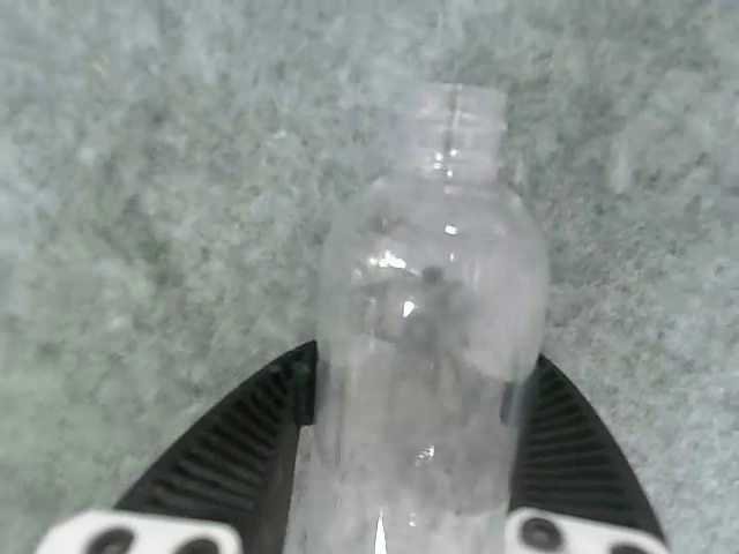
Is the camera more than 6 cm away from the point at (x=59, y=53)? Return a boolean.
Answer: true
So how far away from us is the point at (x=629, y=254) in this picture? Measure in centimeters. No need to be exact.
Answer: 13 cm
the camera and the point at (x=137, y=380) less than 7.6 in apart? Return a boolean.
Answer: true
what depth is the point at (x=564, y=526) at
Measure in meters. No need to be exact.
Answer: 0.08 m
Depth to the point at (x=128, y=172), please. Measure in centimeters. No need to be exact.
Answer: 12 cm
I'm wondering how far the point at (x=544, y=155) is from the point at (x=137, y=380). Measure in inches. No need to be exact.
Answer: 5 in
